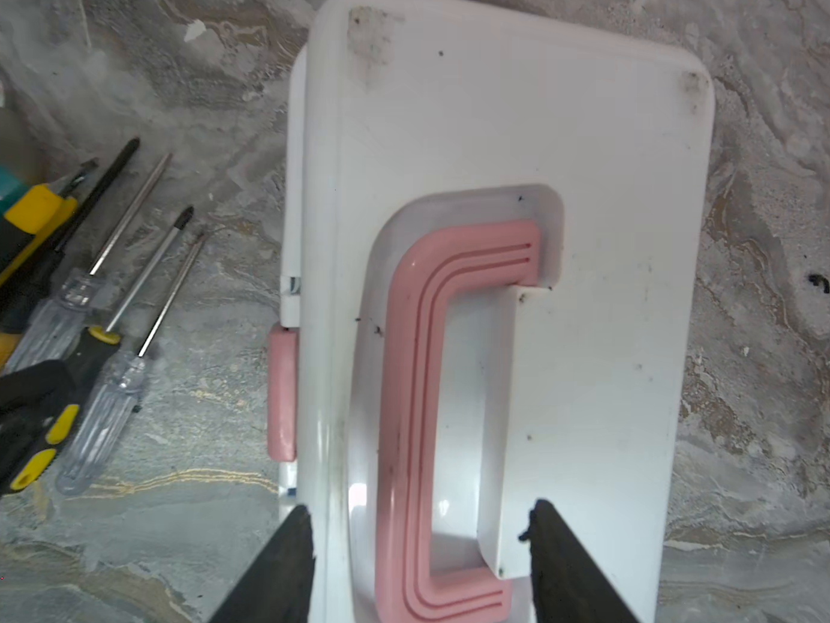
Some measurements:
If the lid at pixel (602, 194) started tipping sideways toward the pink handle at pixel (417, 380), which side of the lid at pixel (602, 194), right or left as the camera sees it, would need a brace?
left
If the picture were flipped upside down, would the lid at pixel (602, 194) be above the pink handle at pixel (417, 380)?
no
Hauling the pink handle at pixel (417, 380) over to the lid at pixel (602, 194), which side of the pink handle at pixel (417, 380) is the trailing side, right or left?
left
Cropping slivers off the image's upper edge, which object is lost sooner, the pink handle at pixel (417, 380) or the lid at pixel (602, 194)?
the lid
